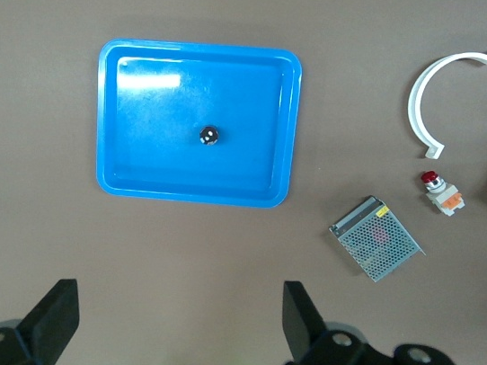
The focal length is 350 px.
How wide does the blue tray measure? Roughly 33.4cm.
